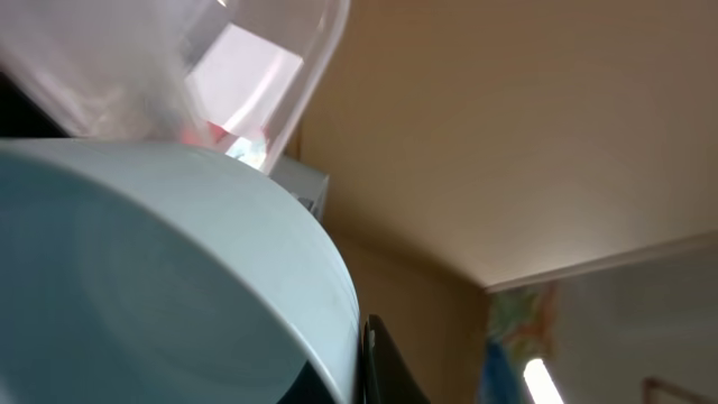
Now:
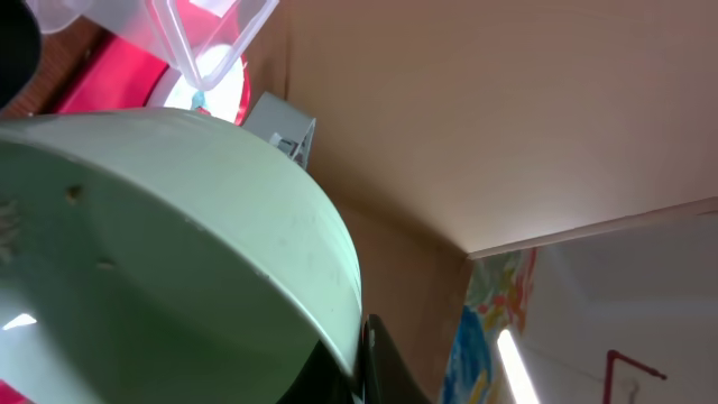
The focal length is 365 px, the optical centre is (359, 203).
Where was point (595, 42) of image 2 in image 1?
[583, 97]
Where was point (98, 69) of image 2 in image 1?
hidden
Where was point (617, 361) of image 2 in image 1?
[655, 393]
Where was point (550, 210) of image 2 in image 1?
[562, 244]
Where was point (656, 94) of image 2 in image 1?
[648, 139]
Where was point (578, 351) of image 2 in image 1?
[612, 379]
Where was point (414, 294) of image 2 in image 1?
[435, 331]
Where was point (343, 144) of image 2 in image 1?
[355, 191]
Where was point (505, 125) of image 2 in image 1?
[508, 170]
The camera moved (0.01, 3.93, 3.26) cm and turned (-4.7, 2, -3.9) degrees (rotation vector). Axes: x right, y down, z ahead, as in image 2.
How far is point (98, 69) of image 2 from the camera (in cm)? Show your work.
Same point in image 1: hidden, so can't triangulate
Estimated depth ≈ 25.2 cm
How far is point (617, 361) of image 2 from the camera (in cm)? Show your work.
Same point in image 1: (655, 393)
Lens distortion: small
Corrected for the turn = (655, 393) rotated by (4.7, -2, 3.9) degrees = (612, 370)
Parallax in y = 370 − 361 = 9 px, too small to triangulate
Estimated depth ≈ 174.4 cm
